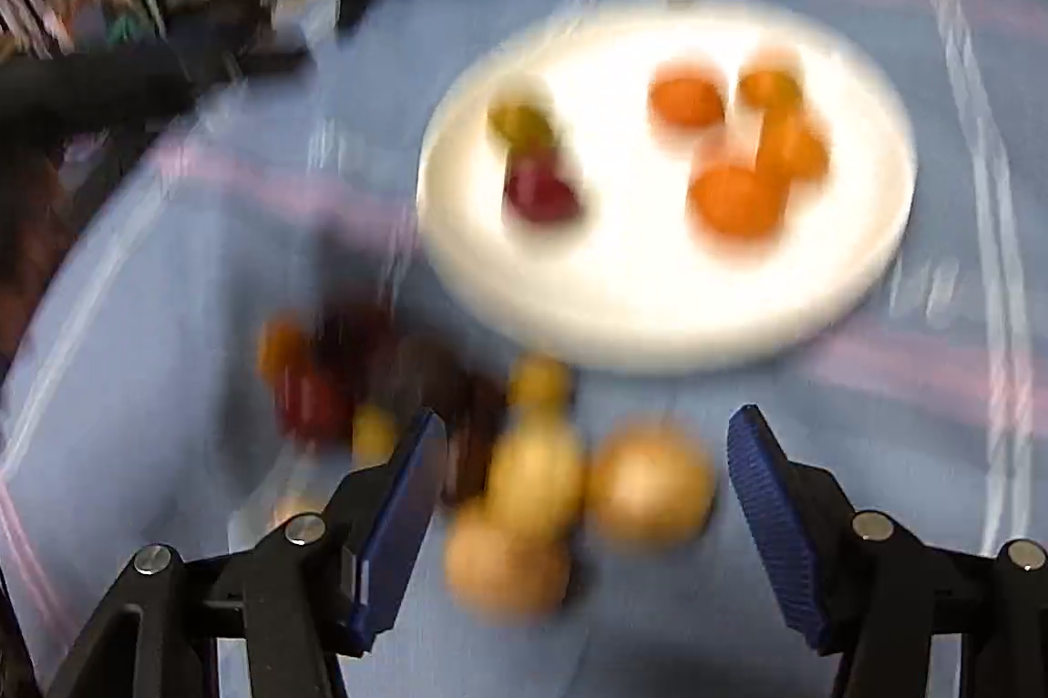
would the large orange at pixel column 742, row 204 be more than 3 cm across
Write 1 for yes and 0 for no.
Answer: 1
Could you work out the distance between the tan round fruit at pixel column 651, row 479 and the white plate at pixel column 625, row 291 (centimetres)?
Answer: 9.6 cm
Which is farther out, the tan round fruit at pixel column 651, row 479 or the large orange at pixel column 742, row 204?
Answer: the large orange
